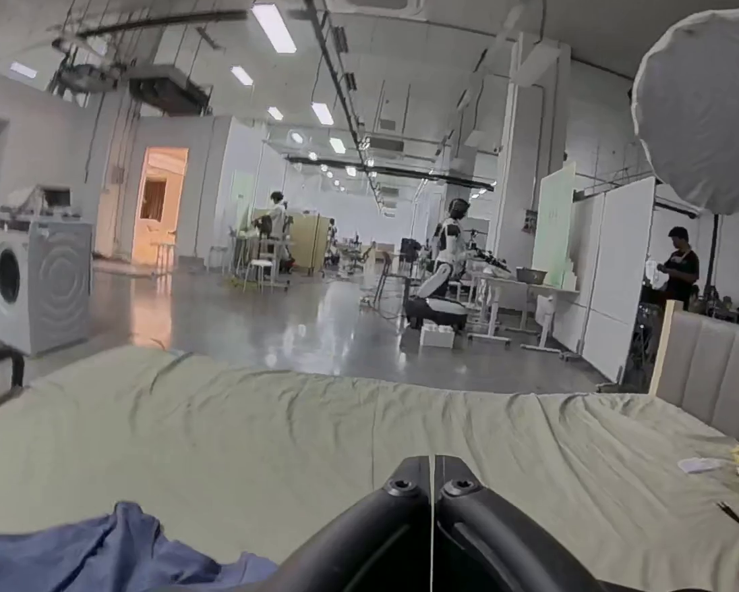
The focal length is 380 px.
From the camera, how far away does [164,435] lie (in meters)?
0.69

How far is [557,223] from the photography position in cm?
400.8

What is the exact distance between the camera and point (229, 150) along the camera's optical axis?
6649 millimetres

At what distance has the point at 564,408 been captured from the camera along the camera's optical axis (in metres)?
1.07

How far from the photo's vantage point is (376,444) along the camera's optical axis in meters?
0.80

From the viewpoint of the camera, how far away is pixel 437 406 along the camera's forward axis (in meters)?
1.03

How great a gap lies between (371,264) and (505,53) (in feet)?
15.45

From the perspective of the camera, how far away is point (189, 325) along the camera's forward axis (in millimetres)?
3394

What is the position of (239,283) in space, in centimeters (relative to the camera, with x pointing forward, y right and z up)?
(578.9, -203.0, 18.2)

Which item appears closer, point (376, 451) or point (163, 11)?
point (376, 451)

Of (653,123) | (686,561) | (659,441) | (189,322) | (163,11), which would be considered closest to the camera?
(686,561)

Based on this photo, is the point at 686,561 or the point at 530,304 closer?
the point at 686,561

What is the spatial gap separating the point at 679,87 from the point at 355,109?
25.156 feet

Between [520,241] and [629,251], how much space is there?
319.0 centimetres

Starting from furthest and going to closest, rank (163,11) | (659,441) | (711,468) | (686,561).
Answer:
1. (163,11)
2. (659,441)
3. (711,468)
4. (686,561)

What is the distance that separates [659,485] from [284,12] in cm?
546.8

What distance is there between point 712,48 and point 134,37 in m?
8.34

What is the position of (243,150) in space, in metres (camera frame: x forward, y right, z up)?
(7.023, -2.536, 2.815)

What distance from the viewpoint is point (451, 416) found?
0.98 metres

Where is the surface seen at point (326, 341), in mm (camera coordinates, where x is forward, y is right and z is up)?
(3515, -398, -419)

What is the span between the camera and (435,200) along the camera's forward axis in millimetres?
7102

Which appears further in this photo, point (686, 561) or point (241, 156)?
point (241, 156)

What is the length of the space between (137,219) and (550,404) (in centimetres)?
770.5
